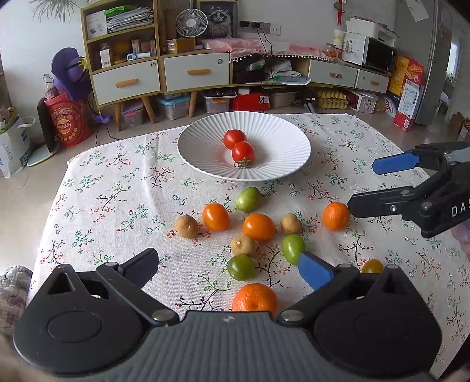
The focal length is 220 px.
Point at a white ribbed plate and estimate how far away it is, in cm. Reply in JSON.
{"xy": [282, 141], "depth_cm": 35.3}
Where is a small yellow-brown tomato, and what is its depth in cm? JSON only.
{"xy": [372, 266], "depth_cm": 19.4}
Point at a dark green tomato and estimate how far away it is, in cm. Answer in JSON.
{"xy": [241, 266], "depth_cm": 20.4}
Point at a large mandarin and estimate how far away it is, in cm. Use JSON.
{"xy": [255, 297], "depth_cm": 16.7}
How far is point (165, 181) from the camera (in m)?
0.318
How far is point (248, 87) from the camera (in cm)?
119.3
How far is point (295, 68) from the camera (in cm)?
121.0
